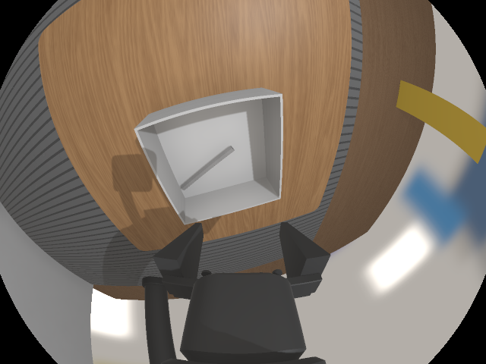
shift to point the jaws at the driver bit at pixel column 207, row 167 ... 38 mm to the left, then 35 mm up
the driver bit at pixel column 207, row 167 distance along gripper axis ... 68 mm
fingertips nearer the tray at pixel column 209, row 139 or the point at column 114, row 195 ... the tray at pixel column 209, row 139
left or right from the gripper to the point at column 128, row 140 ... left
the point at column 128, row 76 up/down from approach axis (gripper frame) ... 143 mm up
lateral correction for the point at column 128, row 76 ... left
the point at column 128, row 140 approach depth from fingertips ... 43 mm
